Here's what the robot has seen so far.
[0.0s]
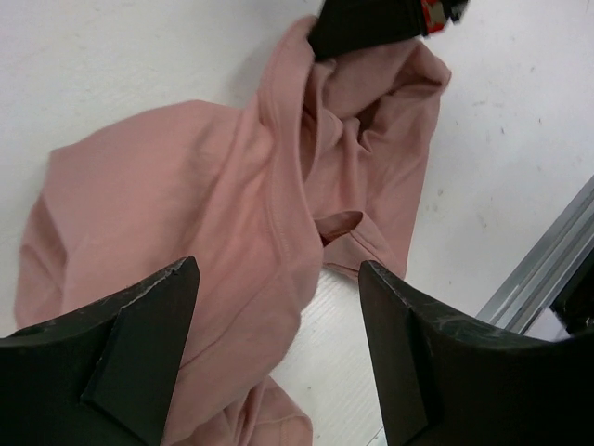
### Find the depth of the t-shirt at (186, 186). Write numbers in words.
Nineteen centimetres.

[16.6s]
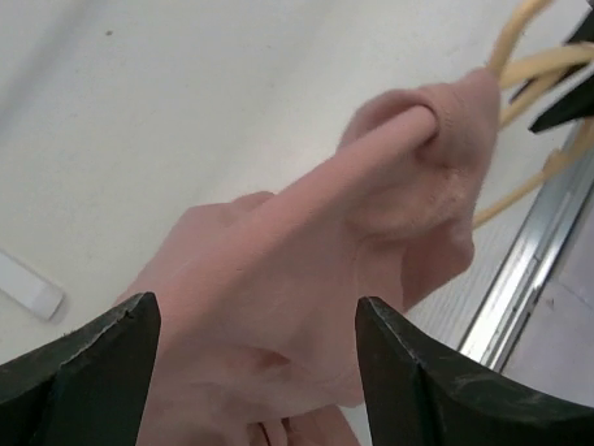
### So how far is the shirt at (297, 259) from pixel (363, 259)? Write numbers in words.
Four centimetres.

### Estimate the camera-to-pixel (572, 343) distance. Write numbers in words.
Forty-seven centimetres.

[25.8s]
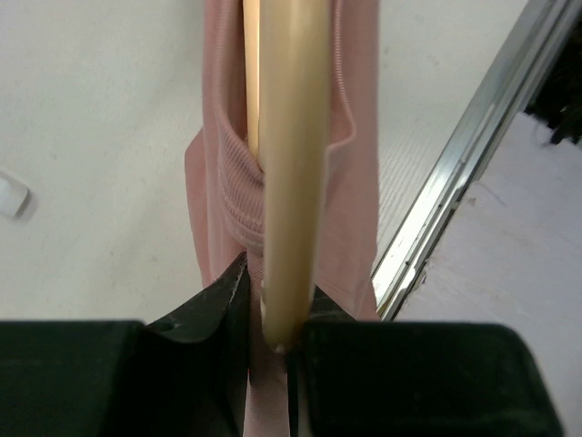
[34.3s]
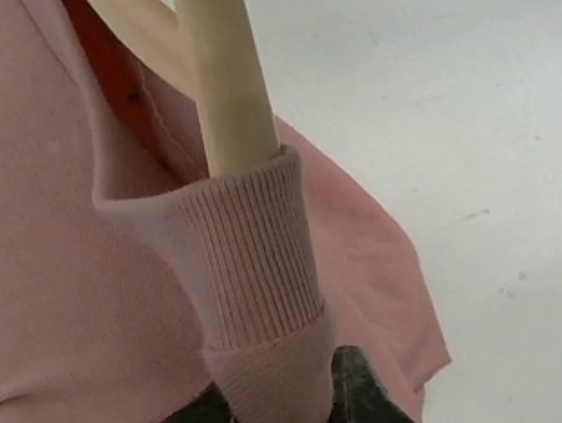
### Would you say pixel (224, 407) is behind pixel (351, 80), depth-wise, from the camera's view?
No.

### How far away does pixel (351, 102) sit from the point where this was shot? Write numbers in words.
Forty-five centimetres.

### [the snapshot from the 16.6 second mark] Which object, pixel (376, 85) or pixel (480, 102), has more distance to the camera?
Pixel (376, 85).

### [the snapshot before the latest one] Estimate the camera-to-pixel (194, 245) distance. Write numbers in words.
Thirty-seven centimetres.

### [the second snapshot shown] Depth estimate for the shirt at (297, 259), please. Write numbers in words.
Twenty centimetres.

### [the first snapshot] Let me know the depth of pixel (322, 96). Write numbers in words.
Twenty-three centimetres.

